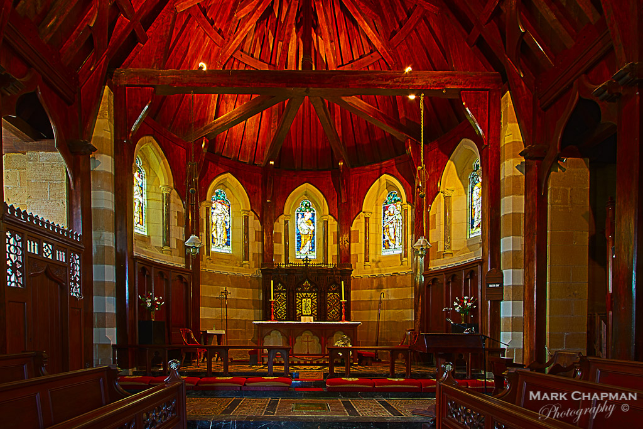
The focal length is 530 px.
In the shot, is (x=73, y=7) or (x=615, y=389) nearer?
(x=615, y=389)

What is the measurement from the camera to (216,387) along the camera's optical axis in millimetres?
8047

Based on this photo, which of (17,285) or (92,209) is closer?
(17,285)

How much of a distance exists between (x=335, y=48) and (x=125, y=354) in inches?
338

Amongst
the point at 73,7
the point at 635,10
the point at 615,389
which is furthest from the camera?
the point at 73,7

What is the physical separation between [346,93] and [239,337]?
7310 millimetres

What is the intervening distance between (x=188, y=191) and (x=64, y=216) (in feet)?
14.7

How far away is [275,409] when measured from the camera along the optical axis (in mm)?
6980

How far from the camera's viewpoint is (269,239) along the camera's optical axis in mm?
14680

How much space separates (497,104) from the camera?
9.32 metres

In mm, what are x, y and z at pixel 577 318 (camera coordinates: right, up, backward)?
(3904, -1581, -8078)

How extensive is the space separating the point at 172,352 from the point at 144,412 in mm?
7056

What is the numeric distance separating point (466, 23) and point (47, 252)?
24.9ft

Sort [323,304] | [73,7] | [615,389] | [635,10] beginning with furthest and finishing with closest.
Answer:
[323,304], [73,7], [635,10], [615,389]

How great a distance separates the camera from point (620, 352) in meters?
5.32

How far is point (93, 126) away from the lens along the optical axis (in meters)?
8.45

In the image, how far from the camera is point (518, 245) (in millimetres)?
8625

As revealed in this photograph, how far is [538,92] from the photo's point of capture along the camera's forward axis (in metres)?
8.15

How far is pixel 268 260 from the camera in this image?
14477 millimetres

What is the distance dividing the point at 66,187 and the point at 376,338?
863 centimetres

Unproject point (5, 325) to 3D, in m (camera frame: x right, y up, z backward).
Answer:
(-3.28, -1.15, -5.51)

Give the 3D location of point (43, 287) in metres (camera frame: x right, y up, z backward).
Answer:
(-3.62, -0.96, -6.89)

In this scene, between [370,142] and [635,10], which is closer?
[635,10]
